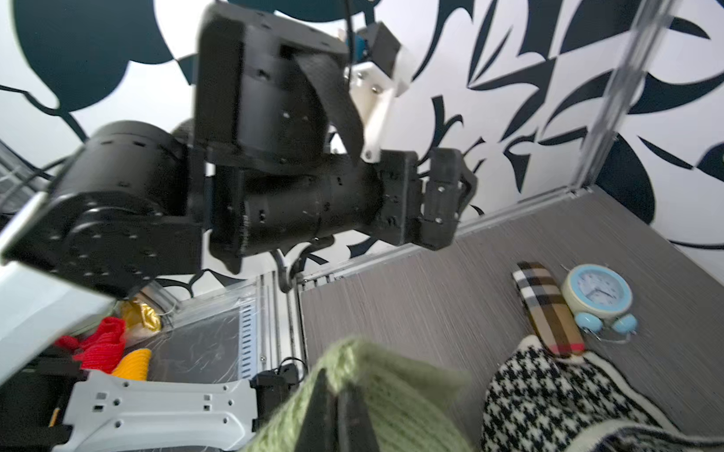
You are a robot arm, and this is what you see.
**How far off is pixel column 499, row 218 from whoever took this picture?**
68.5 cm

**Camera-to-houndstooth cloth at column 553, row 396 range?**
43.7 cm

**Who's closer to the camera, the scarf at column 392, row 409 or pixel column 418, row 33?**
the scarf at column 392, row 409

